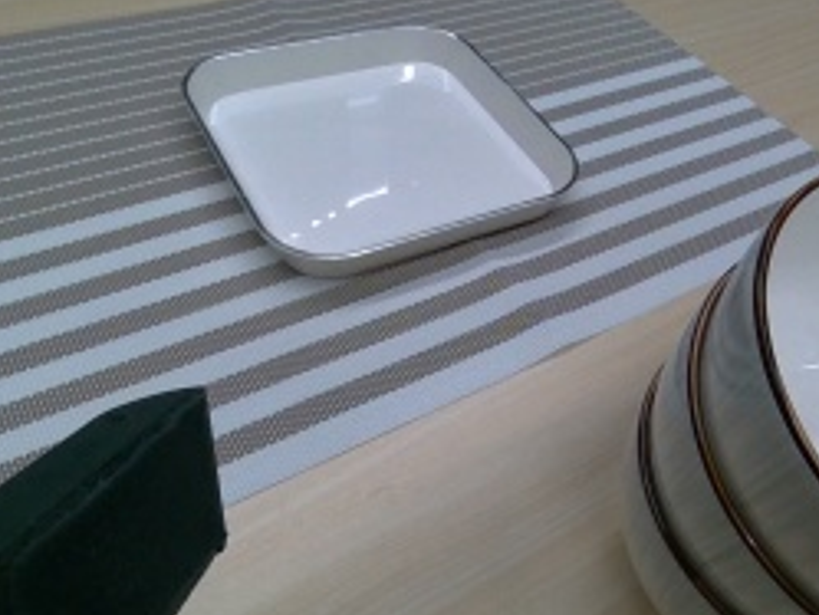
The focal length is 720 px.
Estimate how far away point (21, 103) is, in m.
0.331
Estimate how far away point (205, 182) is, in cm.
31.8
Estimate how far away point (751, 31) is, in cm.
48.6
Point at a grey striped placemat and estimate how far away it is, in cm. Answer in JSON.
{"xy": [60, 284], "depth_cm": 27.3}
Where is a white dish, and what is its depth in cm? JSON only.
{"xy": [386, 152], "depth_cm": 34.6}
